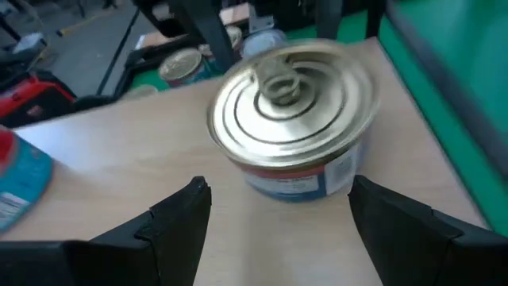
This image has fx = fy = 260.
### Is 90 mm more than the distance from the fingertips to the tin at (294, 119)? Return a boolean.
true

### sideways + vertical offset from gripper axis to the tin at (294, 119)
right by 8 mm; up by 24 mm

